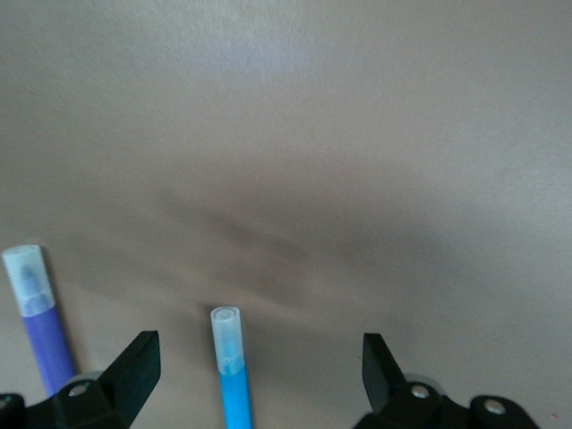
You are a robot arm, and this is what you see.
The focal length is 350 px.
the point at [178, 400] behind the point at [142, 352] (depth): 8.2 centimetres
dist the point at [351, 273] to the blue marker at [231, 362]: 8.3 centimetres
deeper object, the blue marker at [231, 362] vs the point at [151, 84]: the blue marker at [231, 362]
